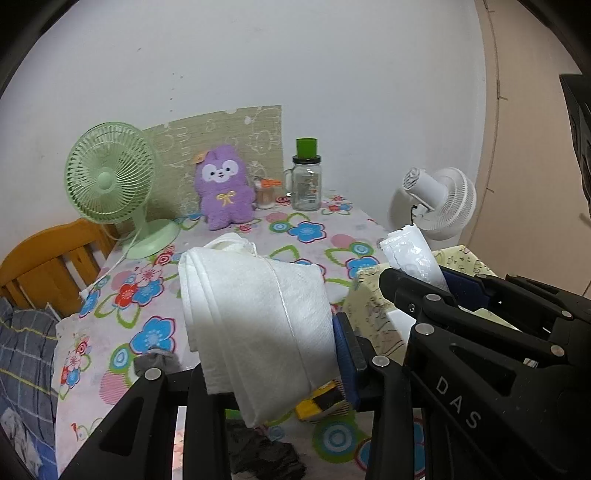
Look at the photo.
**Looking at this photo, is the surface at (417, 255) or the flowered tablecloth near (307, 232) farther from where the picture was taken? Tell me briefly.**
The flowered tablecloth near (307, 232) is the farther one.

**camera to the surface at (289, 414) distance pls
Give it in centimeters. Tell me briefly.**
20.3 cm or so.

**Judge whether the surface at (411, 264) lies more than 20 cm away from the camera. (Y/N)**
N

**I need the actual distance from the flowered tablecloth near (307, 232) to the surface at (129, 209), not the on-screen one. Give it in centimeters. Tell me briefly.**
39.4 cm or so.

